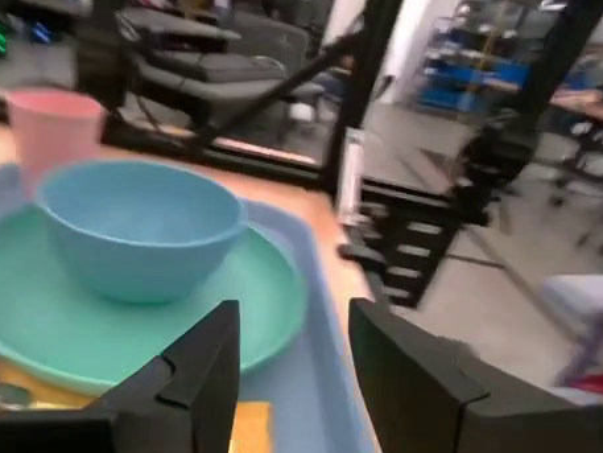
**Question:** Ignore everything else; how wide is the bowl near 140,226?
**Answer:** 12.5cm.

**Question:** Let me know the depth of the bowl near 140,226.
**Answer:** 37.5cm.

